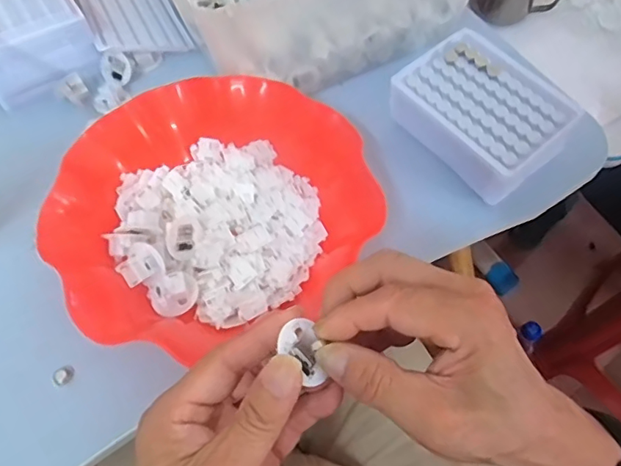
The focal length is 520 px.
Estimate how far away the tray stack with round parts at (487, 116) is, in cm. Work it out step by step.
Opposite edges: (422, 54), (544, 165)
Actual size ≈ 14.3 cm
Size in pixels = √((544 - 422)² + (165 - 54)²) = 165 px
Distance from the camera = focal length × actual size / size in pixels = 520 × 14.3 / 165 = 45.1 cm
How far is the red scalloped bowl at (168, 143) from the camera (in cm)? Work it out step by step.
Opposite edges: (38, 222), (386, 222)
Actual size ≈ 26.2 cm
Size in pixels = 386 - 38 = 348 px
Distance from the camera = focal length × actual size / size in pixels = 520 × 26.2 / 348 = 39.1 cm
